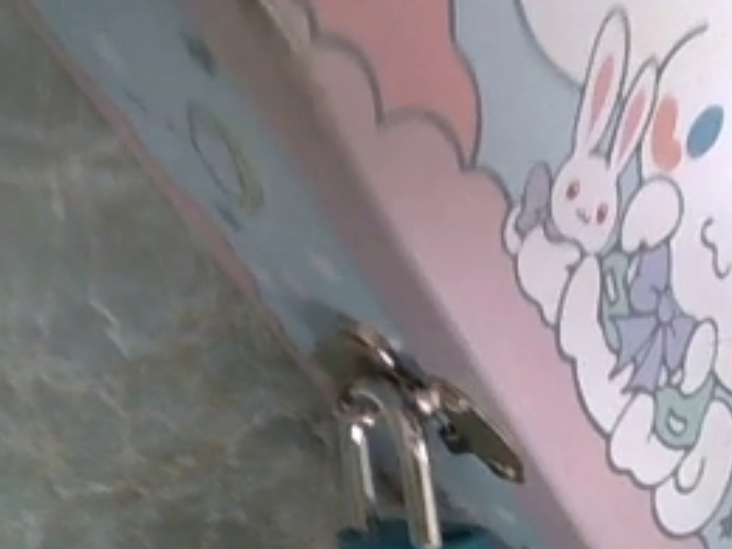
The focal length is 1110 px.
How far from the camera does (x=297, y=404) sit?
0.210m

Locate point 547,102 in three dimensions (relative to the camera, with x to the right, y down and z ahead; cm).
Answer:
(2.0, -1.9, 12.3)

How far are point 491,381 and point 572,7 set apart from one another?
0.144 feet

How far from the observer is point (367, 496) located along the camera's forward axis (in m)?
0.160

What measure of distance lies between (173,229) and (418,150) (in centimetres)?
8.1

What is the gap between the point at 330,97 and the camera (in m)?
0.105

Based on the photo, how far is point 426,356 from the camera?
13.8 cm

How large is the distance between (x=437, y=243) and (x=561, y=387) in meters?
0.031

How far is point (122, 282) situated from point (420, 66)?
8.6cm

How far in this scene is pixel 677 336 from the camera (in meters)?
0.151

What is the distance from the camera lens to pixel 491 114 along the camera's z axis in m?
0.118

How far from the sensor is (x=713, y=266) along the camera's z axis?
0.501 feet

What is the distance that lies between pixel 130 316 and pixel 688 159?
9.3 cm

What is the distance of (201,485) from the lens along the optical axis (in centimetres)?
20.1

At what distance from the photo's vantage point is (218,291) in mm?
193

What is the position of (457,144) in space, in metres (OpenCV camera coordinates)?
(0.010, -0.014, 0.117)

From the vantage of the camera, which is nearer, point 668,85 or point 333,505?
point 668,85

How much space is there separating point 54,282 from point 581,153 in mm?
87

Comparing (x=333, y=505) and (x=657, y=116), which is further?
(x=333, y=505)

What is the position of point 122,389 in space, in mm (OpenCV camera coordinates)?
(-40, 19, 186)
